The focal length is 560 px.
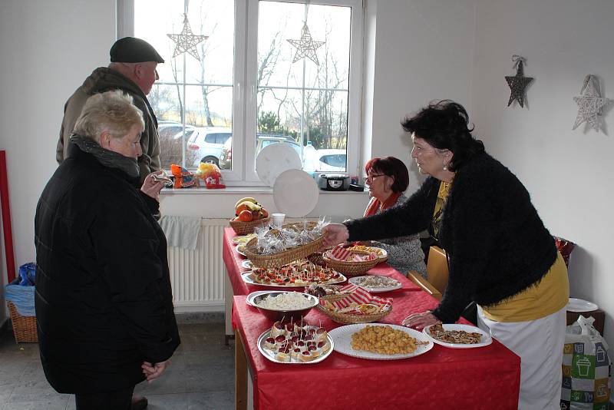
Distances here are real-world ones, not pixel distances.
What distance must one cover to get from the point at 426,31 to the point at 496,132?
946 mm

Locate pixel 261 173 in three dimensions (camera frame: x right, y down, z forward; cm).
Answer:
(-35, -24, 427)

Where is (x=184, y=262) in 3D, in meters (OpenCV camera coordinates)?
(-0.88, 0.41, 4.06)

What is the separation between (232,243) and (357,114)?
1.81 m

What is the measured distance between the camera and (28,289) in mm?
3607

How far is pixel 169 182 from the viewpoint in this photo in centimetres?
240

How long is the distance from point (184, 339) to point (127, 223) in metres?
2.51

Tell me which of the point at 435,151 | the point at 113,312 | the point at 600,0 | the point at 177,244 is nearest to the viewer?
the point at 113,312

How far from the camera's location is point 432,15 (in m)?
4.24

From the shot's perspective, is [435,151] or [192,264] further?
[192,264]

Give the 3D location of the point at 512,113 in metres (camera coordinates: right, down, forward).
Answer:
(1.39, -0.62, 3.80)

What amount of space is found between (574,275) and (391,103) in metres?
1.82

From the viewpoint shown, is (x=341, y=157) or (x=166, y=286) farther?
(x=341, y=157)

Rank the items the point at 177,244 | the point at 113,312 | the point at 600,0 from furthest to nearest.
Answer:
1. the point at 177,244
2. the point at 600,0
3. the point at 113,312

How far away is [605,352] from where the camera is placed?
276cm

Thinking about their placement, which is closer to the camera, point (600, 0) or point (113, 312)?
point (113, 312)

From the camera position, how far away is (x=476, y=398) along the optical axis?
1668 mm

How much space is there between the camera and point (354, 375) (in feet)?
5.18

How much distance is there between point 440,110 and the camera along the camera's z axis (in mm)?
1919

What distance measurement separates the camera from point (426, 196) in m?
2.35

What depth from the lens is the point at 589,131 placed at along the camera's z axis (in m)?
3.05

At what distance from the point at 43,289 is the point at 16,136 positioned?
250 centimetres

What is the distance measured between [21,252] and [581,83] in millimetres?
3712
